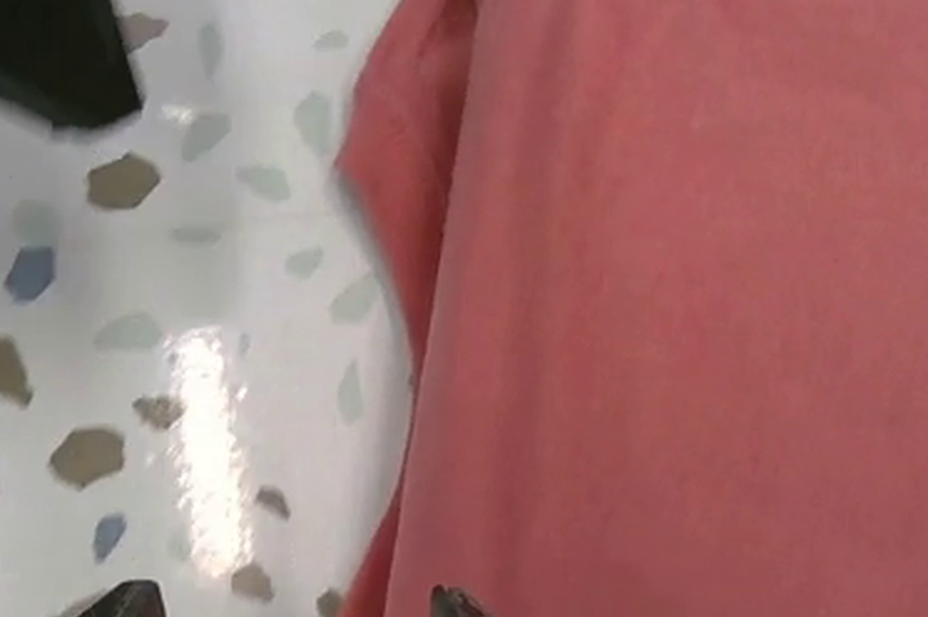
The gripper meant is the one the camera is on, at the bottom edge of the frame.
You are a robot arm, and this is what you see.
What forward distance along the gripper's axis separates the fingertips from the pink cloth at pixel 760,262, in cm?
9.7 centimeters
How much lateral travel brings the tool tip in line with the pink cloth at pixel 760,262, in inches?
4.1 inches to the right
